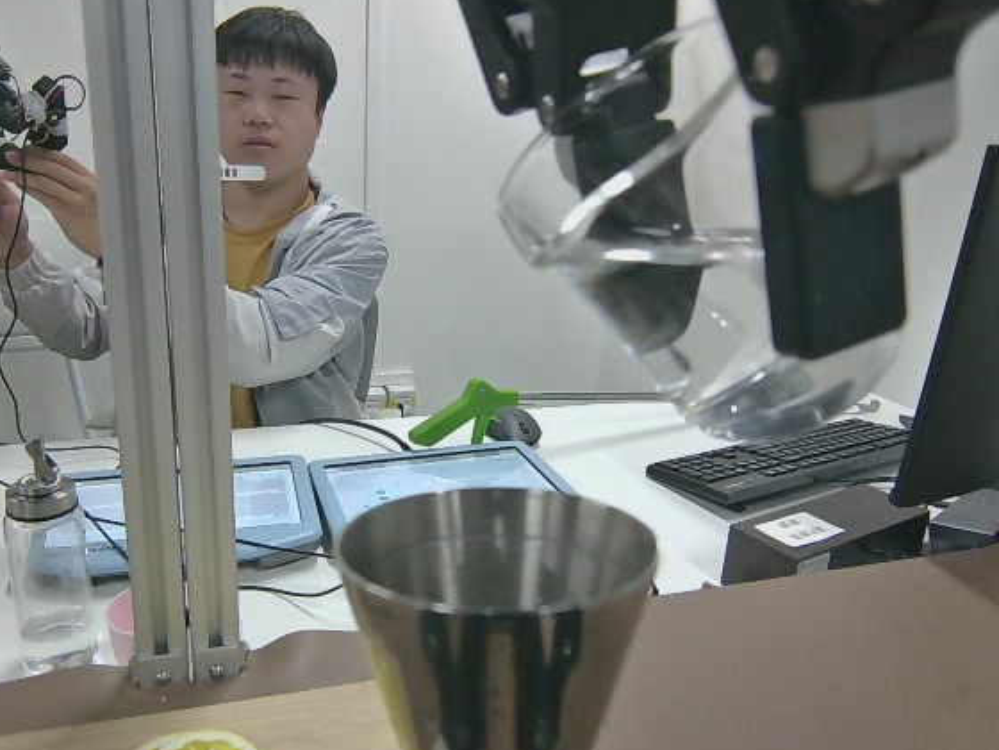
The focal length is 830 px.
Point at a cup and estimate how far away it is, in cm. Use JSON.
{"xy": [632, 195], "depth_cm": 20.8}
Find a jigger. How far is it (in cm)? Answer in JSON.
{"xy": [512, 711], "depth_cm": 12.0}
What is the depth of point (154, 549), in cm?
49.0
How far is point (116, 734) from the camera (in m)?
0.460
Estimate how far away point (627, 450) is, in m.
1.202
